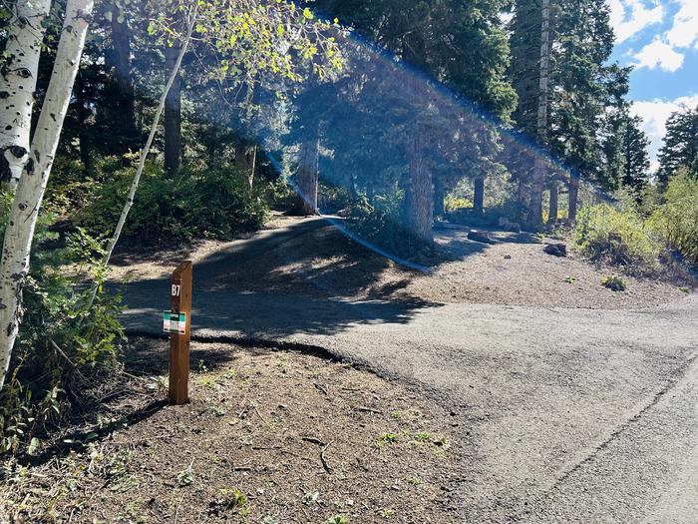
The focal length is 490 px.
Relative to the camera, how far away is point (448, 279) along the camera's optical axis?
1080 centimetres

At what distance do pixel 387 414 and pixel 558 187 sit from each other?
25.2 m

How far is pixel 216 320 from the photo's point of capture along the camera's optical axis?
6.49 meters

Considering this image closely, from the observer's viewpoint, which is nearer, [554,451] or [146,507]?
[146,507]

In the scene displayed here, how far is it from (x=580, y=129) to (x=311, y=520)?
2240cm

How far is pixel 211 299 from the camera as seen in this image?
8031mm

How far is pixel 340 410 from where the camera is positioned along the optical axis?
4.04 meters

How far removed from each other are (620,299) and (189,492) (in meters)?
10.3

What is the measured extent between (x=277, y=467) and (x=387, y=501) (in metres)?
0.74

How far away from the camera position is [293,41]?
426 cm

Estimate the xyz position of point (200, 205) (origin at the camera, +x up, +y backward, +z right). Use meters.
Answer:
(1.53, -13.23, -4.00)

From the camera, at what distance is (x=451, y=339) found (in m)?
6.35

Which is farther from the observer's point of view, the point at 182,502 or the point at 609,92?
the point at 609,92

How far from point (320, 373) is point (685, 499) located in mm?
2981

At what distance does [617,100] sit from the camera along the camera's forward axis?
25078mm

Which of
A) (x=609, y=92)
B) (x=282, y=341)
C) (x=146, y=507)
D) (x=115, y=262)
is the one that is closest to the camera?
(x=146, y=507)

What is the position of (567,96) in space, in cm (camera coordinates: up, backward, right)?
(770, -2281, 1019)

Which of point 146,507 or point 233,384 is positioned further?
point 233,384

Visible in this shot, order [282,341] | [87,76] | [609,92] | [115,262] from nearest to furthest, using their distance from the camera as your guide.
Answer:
[282,341] < [115,262] < [87,76] < [609,92]

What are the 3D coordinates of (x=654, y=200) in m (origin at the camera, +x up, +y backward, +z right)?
(3.04, -24.09, 15.02)

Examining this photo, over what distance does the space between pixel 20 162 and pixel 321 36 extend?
2.68 m

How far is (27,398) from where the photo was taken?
129 inches

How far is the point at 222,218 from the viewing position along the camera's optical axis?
13.5m
